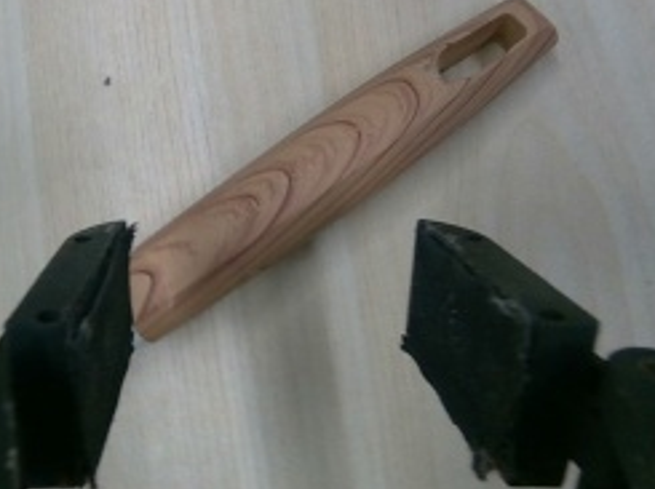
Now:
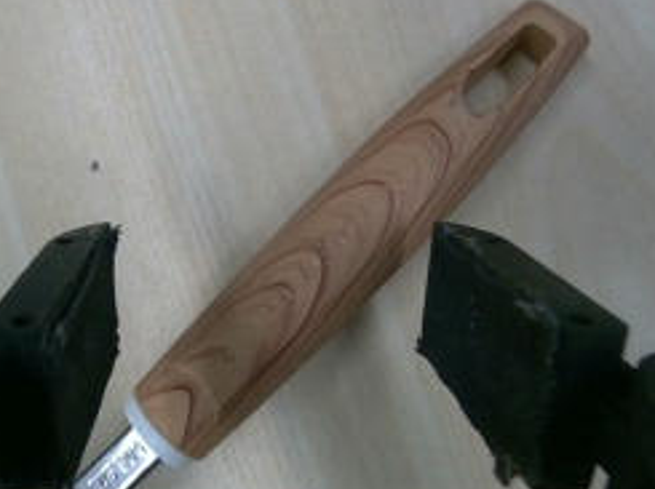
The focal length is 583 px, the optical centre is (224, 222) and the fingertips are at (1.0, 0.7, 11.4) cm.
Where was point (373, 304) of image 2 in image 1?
[326, 232]
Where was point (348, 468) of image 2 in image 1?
[281, 384]
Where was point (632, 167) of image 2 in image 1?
[577, 158]
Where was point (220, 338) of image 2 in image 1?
[187, 233]
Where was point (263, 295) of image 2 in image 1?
[232, 203]
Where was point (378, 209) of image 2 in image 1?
[346, 146]
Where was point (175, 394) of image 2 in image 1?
[140, 276]
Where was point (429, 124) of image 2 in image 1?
[404, 81]
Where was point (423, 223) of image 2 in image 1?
[384, 165]
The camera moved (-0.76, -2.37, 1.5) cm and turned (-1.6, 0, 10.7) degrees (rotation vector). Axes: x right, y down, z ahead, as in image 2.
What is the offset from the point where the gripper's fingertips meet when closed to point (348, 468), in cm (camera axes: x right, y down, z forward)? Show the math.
In image 1: (281, 384)
Lens distortion: small
Corrected for the turn = (281, 384) rotated by (1.6, 0, -10.7) degrees = (308, 353)
Disparity in y = 353 − 468 = -115 px
Pixels from centre = 353 − 222 = 131 px
Depth = (focal length × move down − pixels from centre × move ahead) / disparity = (583 × (-2.37) − 131 × 1.5) / (-115) = (-1381.71 − 196.5) / (-115) = -1578.21 / (-115) = 13.7 cm
Right of the camera = (x − centre x) × depth / focal length = (348 − 224) × 13.7 / 583 = 2.9 cm
Down from the camera = (y − centre y) × depth / focal length = (468 − 222) × 13.7 / 583 = 5.8 cm
Offset = (right, down, depth) − fingertips = (2.9, 5.8, 13.7) − (1.0, 0.7, 11.4) = (1.9, 5.1, 2.3) cm
Would the fingertips close on that exact spot? no
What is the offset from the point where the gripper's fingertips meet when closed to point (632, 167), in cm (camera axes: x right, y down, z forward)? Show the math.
In image 1: (577, 158)
Lens distortion: small
Corrected for the turn = (577, 158) rotated by (1.6, 0, -10.7) degrees = (559, 77)
Disparity in y = 77 − 167 = -90 px
Pixels from centre = 77 − 222 = -145 px
Depth = (focal length × move down − pixels from centre × move ahead) / disparity = (583 × (-2.37) − (-145) × 1.5) / (-90) = (-1381.71 − (-217.5)) / (-90) = -1164.21 / (-90) = 12.9 cm
Right of the camera = (x − centre x) × depth / focal length = (632 − 224) × 12.9 / 583 = 9.0 cm
Down from the camera = (y − centre y) × depth / focal length = (167 − 222) × 12.9 / 583 = -1.2 cm
Offset = (right, down, depth) − fingertips = (9.0, -1.2, 12.9) − (1.0, 0.7, 11.4) = (8.0, -1.9, 1.5) cm
Would the fingertips close on that exact spot? no
